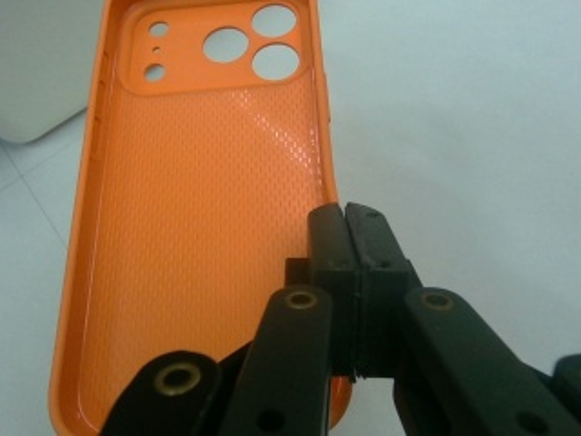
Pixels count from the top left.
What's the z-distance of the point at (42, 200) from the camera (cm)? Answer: Roughly 26.1 centimeters.
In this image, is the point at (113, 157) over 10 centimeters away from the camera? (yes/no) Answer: yes
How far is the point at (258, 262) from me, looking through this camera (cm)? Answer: That's 13.0 centimeters.
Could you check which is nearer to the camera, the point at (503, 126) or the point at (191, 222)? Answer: The point at (191, 222), it seems.
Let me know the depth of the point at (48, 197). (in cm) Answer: Maybe 26.1 centimeters.
